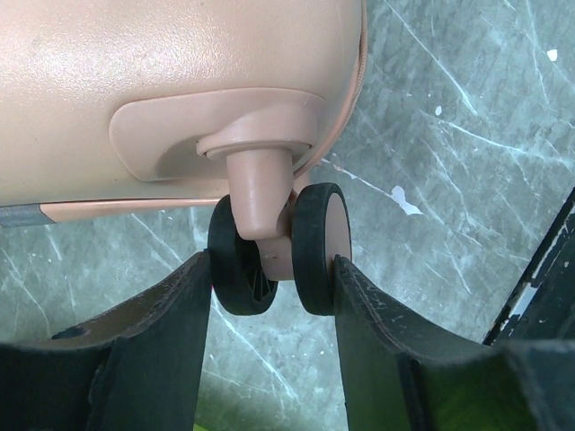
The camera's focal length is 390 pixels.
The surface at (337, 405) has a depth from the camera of 13.5 inches.
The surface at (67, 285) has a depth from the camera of 13.9 inches.
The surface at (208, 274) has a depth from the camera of 4.9 inches.
